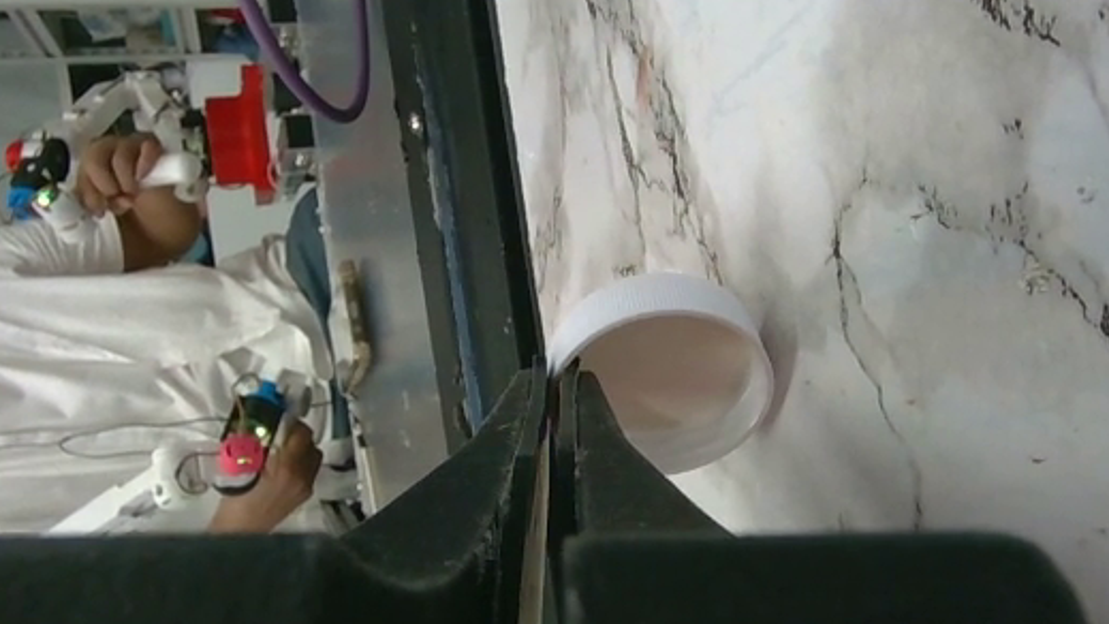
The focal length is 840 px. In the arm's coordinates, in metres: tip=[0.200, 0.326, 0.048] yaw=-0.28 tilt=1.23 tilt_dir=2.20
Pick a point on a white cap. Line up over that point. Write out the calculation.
White cap: pixel (669, 340)
Spot straight below the gripper: (658, 373)
Gap right in the image ~ 0.003 m
Gap up in the image ~ 0.007 m
Image right, in the arm's axes = (cos(yaw), sin(yaw)) = (cos(-0.28), sin(-0.28)) = (0.961, -0.276)
Image up, in the arm's axes = (-sin(yaw), cos(yaw)) = (0.276, 0.961)
Move = gap right * image right + gap up * image up = 0.003 * (0.961, -0.276) + 0.007 * (0.276, 0.961) = (0.005, 0.006) m
Target = tip + move = (0.200, 0.326) + (0.005, 0.006) = (0.205, 0.332) m
Distance to move = sqrt(0.005**2 + 0.006**2) = 0.008 m
Lined up already (within 0.02 m)? 0.008 < 0.02, so yes
